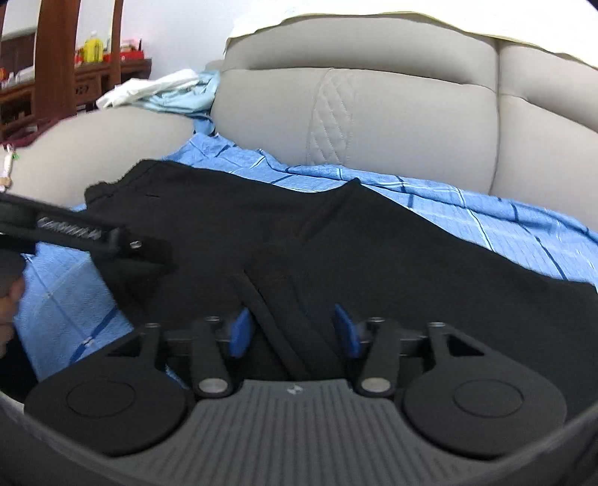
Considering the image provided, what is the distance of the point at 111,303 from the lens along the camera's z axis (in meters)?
0.197

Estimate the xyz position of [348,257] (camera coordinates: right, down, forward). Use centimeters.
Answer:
(4.0, 1.8, 20.5)

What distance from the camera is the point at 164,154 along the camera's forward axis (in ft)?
1.816

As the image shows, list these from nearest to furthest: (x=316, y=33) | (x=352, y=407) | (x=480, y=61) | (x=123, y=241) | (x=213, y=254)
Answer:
(x=352, y=407), (x=123, y=241), (x=213, y=254), (x=480, y=61), (x=316, y=33)

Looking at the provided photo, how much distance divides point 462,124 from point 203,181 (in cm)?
46.0

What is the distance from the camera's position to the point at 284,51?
56.8 centimetres

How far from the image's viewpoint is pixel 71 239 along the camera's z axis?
0.416ft

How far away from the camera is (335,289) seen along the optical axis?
17.6 cm

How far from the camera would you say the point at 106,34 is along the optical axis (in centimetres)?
99.5

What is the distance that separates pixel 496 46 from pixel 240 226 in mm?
652

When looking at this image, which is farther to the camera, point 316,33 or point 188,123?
point 188,123

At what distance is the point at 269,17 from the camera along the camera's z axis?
1.875 ft

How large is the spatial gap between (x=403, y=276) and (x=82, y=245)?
21.4 cm

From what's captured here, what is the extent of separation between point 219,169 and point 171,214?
11.59 inches

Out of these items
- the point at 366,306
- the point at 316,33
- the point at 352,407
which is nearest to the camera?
the point at 352,407

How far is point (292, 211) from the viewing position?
0.871ft

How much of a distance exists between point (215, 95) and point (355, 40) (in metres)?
0.399

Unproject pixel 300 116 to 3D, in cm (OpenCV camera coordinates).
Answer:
(1.1, -24.4, 54.8)

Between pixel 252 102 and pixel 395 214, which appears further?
pixel 252 102

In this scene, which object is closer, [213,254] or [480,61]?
[213,254]

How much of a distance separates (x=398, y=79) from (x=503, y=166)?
0.875 ft

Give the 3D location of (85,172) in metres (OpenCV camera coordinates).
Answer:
(-0.402, -0.115, 0.414)

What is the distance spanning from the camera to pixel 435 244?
216mm
